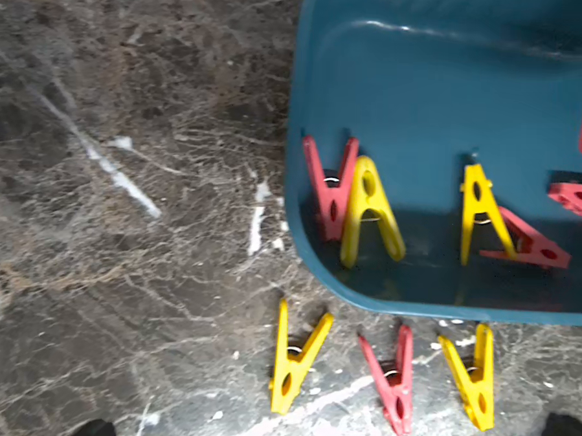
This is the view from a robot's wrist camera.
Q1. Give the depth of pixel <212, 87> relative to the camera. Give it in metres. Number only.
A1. 0.248

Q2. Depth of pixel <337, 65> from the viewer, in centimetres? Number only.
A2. 25.1

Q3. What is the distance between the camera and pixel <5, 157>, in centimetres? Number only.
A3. 23.7

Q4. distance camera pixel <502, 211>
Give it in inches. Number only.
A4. 10.0

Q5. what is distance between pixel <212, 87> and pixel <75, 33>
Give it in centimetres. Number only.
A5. 7.6

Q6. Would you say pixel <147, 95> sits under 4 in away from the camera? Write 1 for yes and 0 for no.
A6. 0

